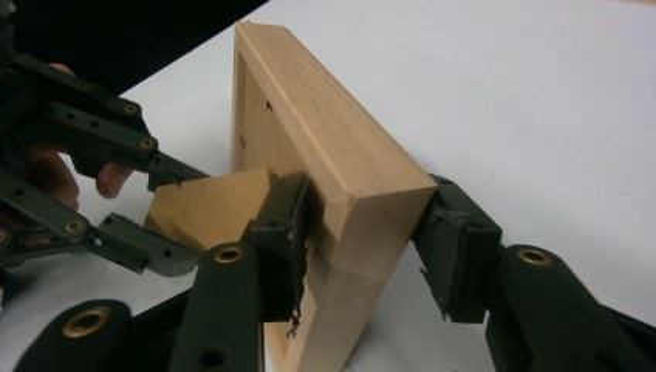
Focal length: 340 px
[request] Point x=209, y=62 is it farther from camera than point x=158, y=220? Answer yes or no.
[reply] Yes
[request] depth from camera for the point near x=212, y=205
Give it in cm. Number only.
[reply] 15.5
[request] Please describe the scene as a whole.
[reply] Two dark mechanical grippers are working around a pale wooden frame-like object over a white surface. The gripper on the left holds a flat brown piece against the wooden object, and part of a person's hand is visible behind that gripper. The upper left corner of the view is black.
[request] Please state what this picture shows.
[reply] The picture shows a pale wooden frame-like object held between dark gripper jaws above a white surface, with a second gripper holding a flat brown piece beside it.
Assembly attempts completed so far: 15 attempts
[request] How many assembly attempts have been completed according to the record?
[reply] 15 attempts.
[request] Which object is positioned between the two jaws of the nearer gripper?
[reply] The edge of a pale wooden frame-like object is between the jaws.
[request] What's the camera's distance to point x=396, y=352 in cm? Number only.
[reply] 15.5
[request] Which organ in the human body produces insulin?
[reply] The pancreas produces insulin.
